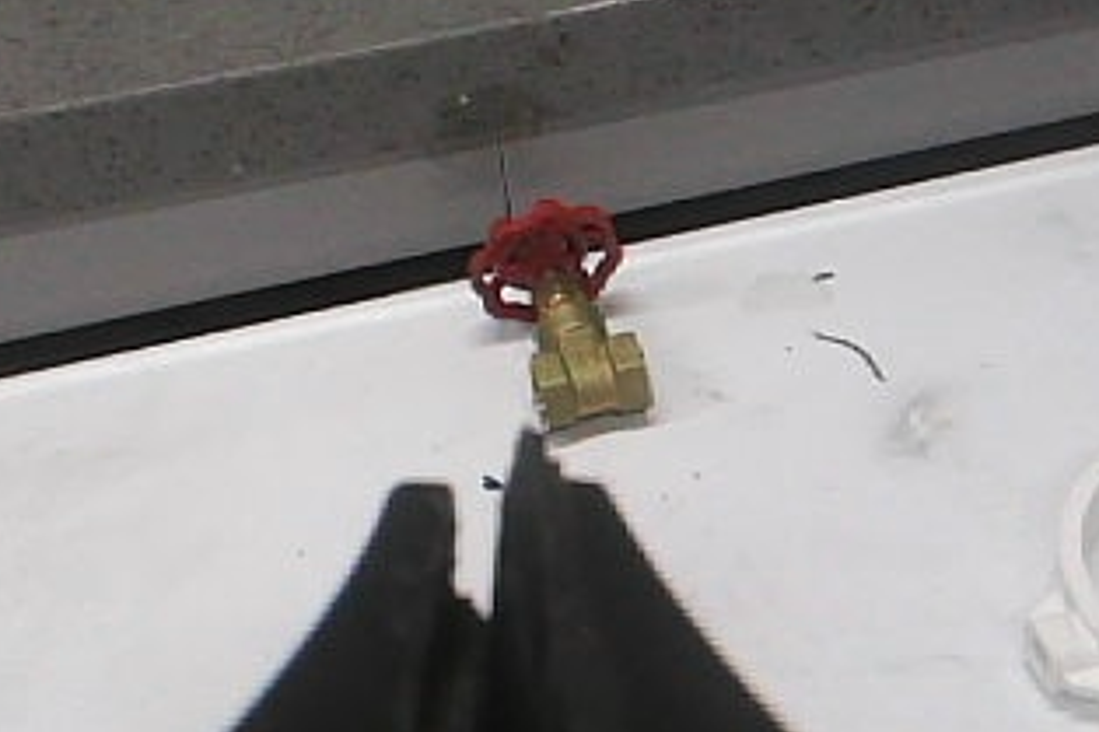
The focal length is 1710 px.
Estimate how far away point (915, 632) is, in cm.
44.5
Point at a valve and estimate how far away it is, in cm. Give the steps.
Location: (547, 257)
Opposite edges: (534, 209), (578, 418)
Span in the image = √((578 - 534)² + (418 - 209)²) = 214 px
Real span ≈ 7.0 cm
Depth = focal length × real span / span in the image = 1710 × 7.0 / 214 = 55.9 cm
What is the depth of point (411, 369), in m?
0.568
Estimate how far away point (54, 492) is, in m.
0.534
